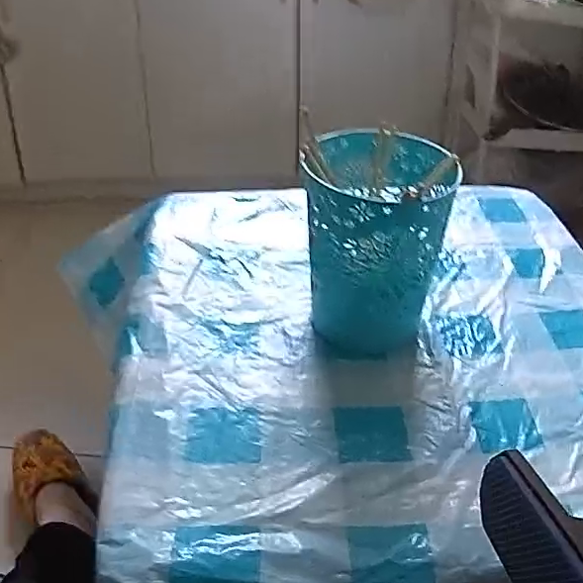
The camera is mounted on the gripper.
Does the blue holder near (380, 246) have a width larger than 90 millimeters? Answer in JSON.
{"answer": true}
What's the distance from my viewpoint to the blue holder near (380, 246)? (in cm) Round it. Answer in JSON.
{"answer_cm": 44}
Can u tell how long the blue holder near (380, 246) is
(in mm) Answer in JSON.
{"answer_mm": 198}
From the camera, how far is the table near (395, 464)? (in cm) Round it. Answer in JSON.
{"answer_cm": 42}
